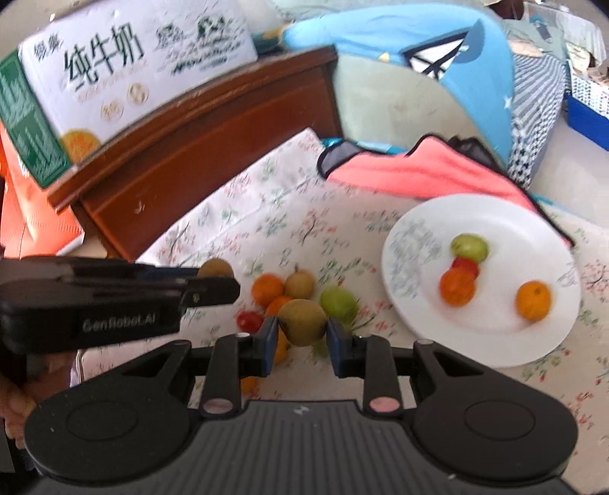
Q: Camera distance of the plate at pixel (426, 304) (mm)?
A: 214
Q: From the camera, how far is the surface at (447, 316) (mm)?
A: 204
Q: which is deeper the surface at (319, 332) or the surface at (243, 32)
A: surface at (243, 32)
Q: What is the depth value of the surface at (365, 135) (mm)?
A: 481
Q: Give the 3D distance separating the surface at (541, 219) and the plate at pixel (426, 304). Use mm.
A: 179
